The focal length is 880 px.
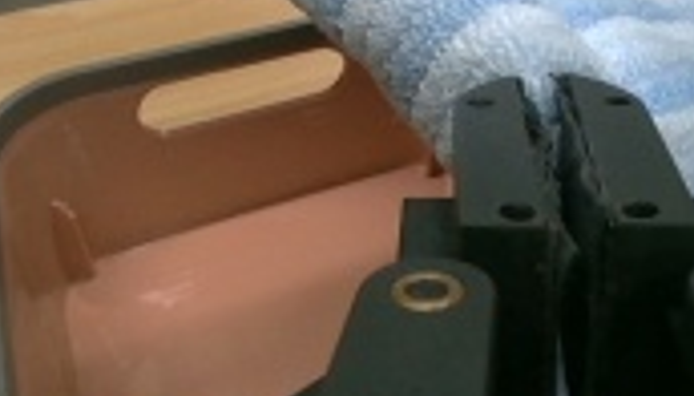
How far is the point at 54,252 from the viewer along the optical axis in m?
0.352

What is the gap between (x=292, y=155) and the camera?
15.07 inches

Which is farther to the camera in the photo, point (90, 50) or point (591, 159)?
point (90, 50)

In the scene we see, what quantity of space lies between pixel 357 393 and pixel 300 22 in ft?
0.977

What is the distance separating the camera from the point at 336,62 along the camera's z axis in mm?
473

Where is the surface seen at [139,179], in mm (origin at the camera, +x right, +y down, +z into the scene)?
(-81, -8, 362)

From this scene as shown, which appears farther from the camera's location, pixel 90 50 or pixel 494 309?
pixel 90 50

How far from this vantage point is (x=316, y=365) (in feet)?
1.111

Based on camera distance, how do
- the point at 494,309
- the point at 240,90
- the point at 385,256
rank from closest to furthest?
the point at 494,309 < the point at 385,256 < the point at 240,90

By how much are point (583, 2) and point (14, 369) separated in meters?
0.180

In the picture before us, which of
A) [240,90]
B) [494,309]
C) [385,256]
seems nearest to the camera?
[494,309]

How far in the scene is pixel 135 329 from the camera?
0.352 m

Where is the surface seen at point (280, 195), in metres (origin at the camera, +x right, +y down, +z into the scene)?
(-0.028, -0.002, 0.394)

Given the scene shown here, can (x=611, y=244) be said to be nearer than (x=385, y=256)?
Yes

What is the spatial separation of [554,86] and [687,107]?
49 millimetres

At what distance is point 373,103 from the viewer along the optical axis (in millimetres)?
381

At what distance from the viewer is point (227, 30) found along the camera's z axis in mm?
499

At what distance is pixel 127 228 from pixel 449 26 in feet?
0.908

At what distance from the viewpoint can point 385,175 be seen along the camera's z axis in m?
0.405

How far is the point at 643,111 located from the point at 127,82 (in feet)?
0.888

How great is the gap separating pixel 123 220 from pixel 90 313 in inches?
1.50

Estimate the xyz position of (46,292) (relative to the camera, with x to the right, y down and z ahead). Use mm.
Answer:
(-107, 33, 338)

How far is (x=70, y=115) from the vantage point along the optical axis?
0.334 meters
